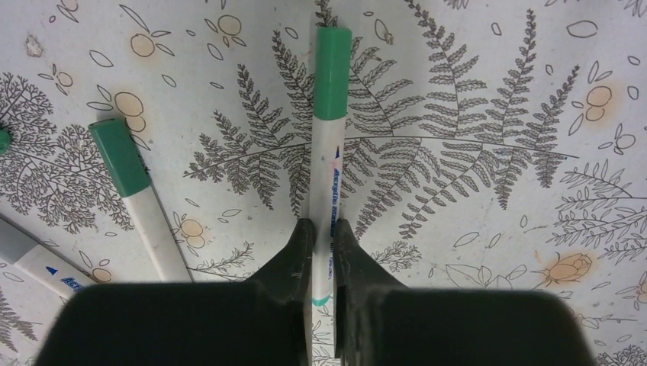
Planning a pinch grasp on the green cap at (x=333, y=37): how wide is it (cm)? 1.2 centimetres
Length of the green cap at (x=333, y=37) (longest side) (cm)? 3.0 centimetres
